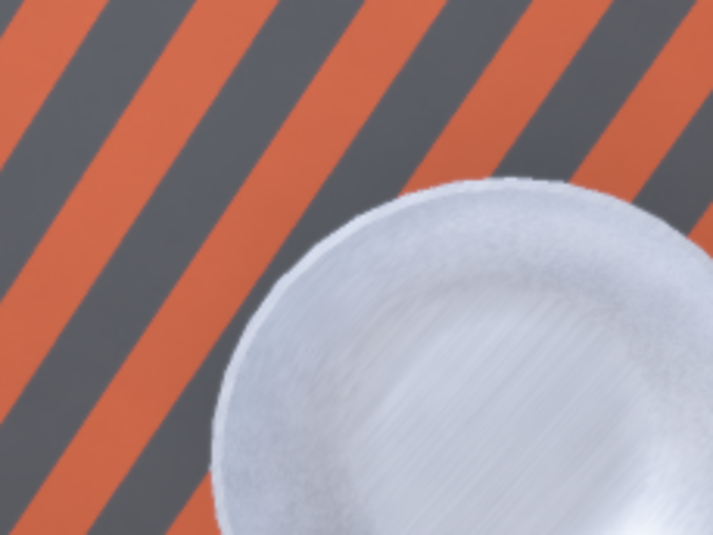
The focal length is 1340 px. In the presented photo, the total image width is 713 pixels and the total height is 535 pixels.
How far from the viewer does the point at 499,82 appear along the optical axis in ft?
1.296

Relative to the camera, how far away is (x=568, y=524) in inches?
16.35

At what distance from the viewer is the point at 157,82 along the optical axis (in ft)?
1.315

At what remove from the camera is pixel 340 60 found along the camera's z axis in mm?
396

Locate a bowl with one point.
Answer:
(502, 455)

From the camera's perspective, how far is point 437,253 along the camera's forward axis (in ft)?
1.286
